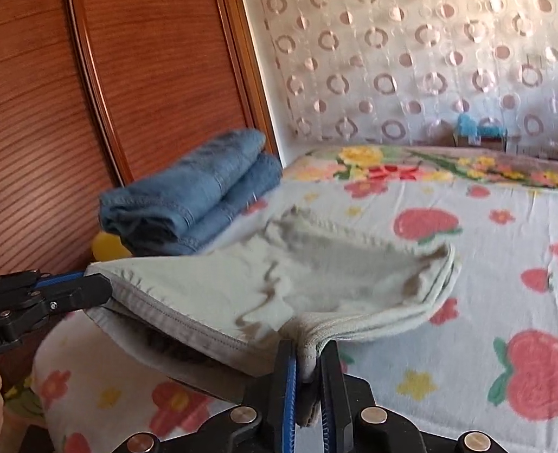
[INFO] more distant: the bed near (553, 308) or pixel (365, 157): Pixel (365, 157).
[INFO] 3D dist the bed near (553, 308) to pixel (365, 157): 1.31 m.
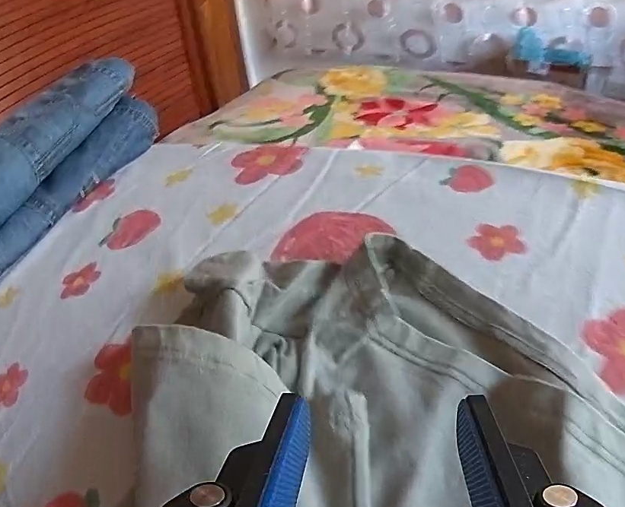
[INFO] more distant: the pants near (387, 379) or pixel (479, 213): Pixel (479, 213).
[INFO] 3D dist pixel (268, 216) to the pants near (387, 379): 0.17 m.
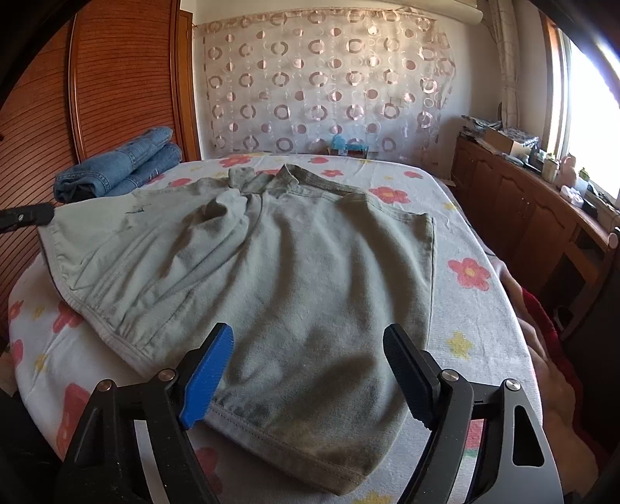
[INFO] more distant: pixel (219, 258) or the jeans near (119, 167): The jeans near (119, 167).
[INFO] 3D dist pixel (346, 208) to pixel (113, 303): 0.26 m.
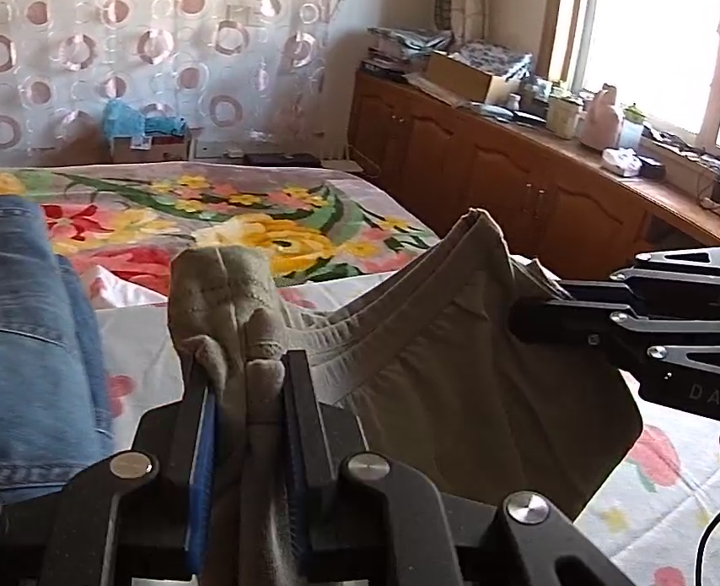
[INFO] more distant: the brighter floral blanket near (228, 214) or the pants near (439, 373): The brighter floral blanket.
[INFO] 3D dist pixel (272, 150) to the brighter floral blanket near (228, 214): 1.05 m.
